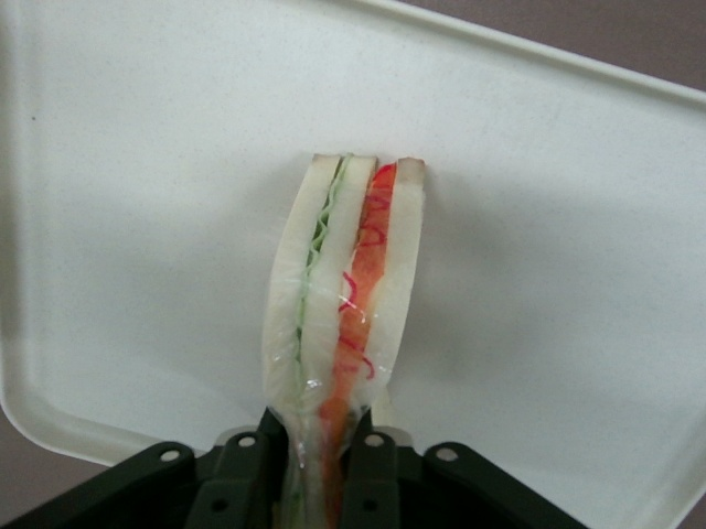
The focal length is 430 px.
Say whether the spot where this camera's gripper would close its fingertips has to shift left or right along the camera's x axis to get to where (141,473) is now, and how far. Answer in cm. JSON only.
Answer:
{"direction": "left", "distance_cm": 3.9}

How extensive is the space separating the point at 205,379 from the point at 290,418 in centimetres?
13.3

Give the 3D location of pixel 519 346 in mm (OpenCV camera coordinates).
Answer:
(81, 38, 212)

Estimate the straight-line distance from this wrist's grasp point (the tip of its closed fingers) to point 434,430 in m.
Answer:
0.097

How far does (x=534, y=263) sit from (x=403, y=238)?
0.090m

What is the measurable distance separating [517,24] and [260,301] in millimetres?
164

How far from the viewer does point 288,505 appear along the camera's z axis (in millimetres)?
118

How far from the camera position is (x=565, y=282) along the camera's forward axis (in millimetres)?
197

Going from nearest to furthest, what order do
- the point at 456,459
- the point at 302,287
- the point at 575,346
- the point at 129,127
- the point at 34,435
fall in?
the point at 456,459, the point at 302,287, the point at 129,127, the point at 575,346, the point at 34,435

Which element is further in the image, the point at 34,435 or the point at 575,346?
the point at 34,435

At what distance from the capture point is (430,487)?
0.105 m

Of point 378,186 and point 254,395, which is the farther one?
point 254,395

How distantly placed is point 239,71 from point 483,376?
183 millimetres

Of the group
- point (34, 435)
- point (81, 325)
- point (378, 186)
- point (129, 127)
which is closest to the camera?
point (378, 186)

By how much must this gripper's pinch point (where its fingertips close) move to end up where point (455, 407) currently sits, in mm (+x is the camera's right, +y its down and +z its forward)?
(65, 21, 65)

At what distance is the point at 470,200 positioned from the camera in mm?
188

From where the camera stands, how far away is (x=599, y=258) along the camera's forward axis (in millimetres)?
192

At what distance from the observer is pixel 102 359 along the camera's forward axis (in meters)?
0.236

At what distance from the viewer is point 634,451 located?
0.229 m

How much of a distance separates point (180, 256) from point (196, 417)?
9.9 cm

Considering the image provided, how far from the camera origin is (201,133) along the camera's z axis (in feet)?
0.613

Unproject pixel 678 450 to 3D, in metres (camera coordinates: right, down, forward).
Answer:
(0.171, 0.095, 0.225)

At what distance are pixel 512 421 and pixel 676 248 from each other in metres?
0.115

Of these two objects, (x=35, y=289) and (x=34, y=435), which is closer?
(x=35, y=289)

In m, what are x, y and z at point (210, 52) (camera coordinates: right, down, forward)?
(-0.060, -0.089, 0.174)

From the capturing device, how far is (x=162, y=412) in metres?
0.247

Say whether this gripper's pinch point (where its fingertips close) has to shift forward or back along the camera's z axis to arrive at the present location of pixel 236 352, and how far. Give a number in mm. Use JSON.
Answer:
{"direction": "forward", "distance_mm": 64}
